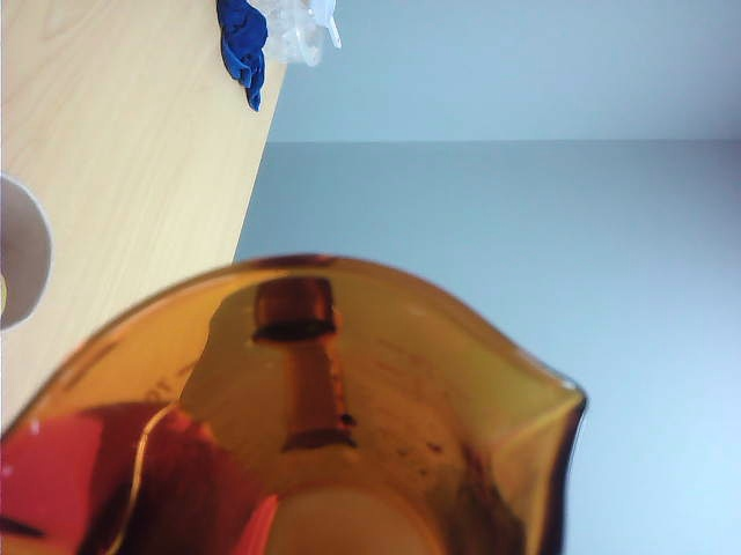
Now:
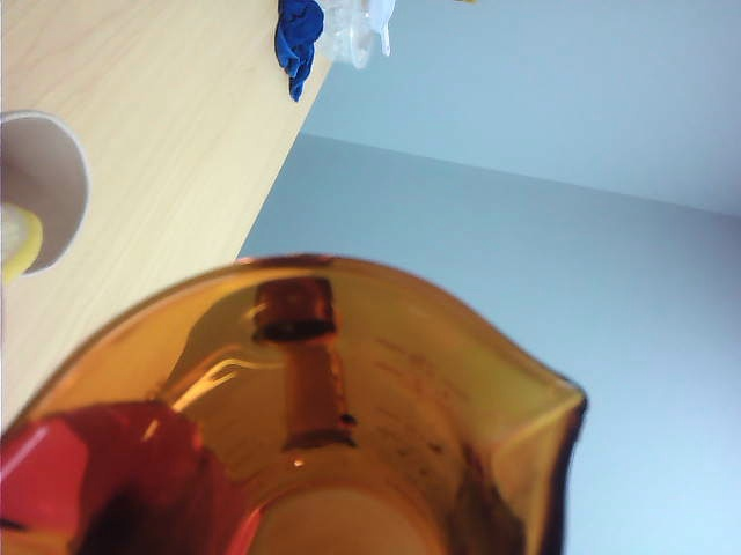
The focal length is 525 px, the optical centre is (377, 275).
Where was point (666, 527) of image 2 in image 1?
[706, 459]
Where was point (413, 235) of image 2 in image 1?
[403, 221]
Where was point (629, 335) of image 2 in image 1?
[634, 278]
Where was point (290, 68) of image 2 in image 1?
[243, 79]
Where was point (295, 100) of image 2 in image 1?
[256, 109]
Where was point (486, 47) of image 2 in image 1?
[439, 21]
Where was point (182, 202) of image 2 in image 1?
[160, 233]
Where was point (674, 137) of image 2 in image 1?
[642, 73]
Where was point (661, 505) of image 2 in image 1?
[697, 439]
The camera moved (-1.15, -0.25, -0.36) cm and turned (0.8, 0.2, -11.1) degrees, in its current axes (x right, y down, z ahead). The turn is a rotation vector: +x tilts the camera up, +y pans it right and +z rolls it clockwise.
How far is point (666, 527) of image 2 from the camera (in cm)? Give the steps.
Same point in image 1: (706, 459)
Lens distortion: small
Corrected for the turn = (706, 459) rotated by (-0.8, -0.2, 11.1) degrees = (663, 527)
Disparity in x = 663 - 666 = -3 px, too small to triangulate
Depth ≈ 146.1 cm
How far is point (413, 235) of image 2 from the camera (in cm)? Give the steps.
Same point in image 1: (403, 221)
Lens distortion: small
Corrected for the turn = (403, 221) rotated by (-0.8, -0.2, 11.1) degrees = (410, 234)
Disparity in x = 410 - 413 = -3 px, too small to triangulate
Depth ≈ 209.5 cm
